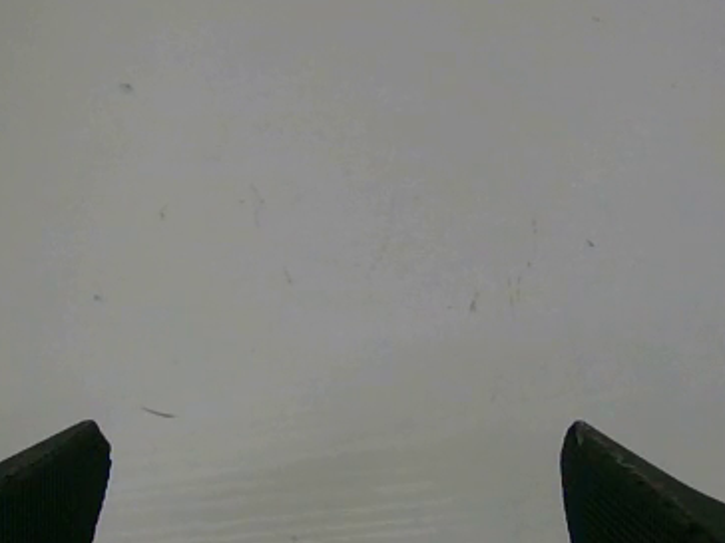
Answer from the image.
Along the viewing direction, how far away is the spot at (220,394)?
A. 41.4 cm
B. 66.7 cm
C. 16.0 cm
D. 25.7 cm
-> D
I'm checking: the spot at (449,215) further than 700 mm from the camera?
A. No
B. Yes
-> A
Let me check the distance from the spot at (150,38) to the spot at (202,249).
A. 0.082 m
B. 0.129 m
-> B
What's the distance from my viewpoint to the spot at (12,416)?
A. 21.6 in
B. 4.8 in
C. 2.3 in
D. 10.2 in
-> D
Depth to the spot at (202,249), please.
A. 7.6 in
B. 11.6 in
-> B
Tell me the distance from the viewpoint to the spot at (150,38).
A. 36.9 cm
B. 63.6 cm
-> A
